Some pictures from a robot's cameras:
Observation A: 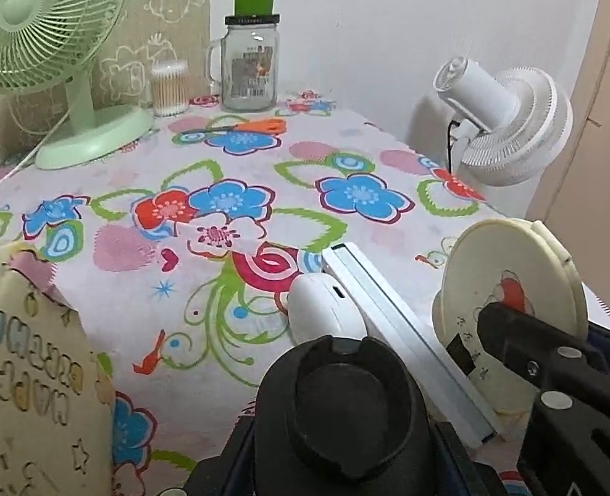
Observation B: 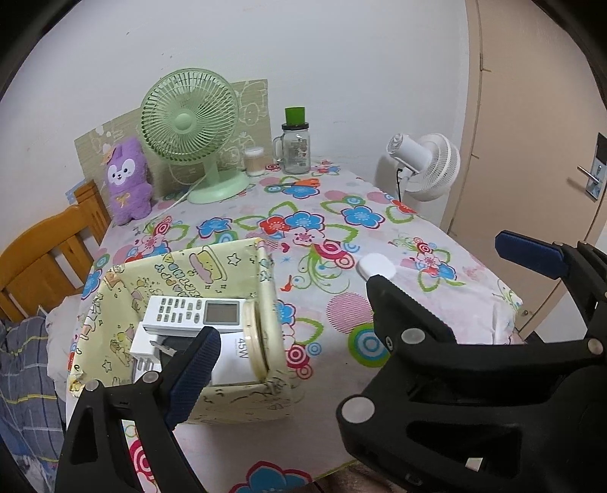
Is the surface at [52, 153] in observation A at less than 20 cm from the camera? no
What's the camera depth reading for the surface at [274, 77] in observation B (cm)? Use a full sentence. The depth of the surface at [274, 77] in observation B is 51.3 cm.
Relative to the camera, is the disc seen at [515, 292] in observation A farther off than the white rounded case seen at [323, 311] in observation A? no
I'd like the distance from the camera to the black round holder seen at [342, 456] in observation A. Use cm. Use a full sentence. The camera is separated from the black round holder seen at [342, 456] in observation A by 8.7 cm.
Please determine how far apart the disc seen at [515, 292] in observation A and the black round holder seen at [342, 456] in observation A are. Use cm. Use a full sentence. Measured in 3D, the distance from the disc seen at [515, 292] in observation A to the black round holder seen at [342, 456] in observation A is 7.9 cm.
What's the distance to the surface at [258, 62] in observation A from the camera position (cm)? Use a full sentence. The surface at [258, 62] in observation A lies at roughly 46.5 cm from the camera.
